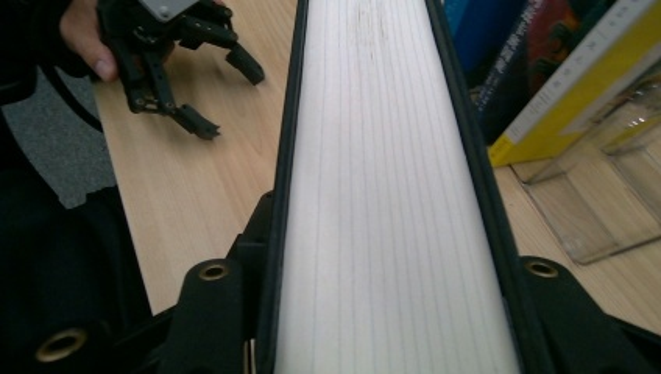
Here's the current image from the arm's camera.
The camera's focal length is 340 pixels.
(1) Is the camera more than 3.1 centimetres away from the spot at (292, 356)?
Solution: yes
